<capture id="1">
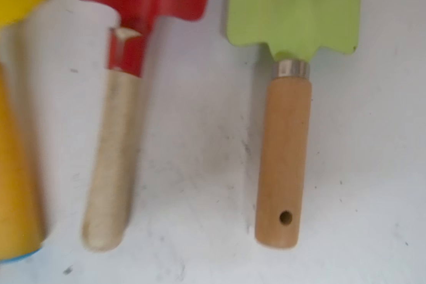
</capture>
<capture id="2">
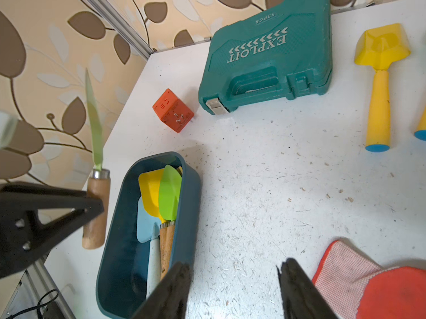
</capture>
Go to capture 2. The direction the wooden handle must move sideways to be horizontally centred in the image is left.
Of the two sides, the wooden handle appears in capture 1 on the right.
